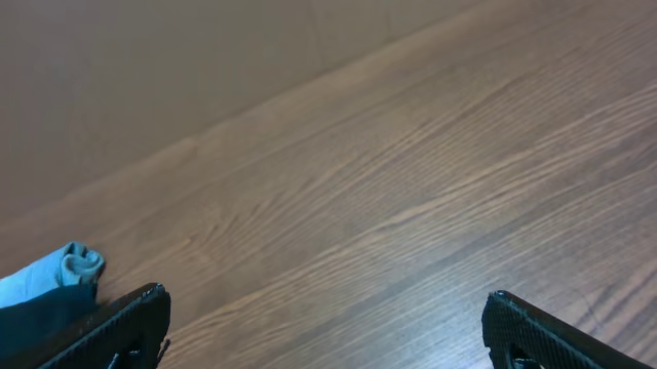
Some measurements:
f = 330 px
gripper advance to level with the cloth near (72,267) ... 24.8 centimetres
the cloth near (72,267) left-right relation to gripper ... left
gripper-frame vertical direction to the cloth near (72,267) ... down
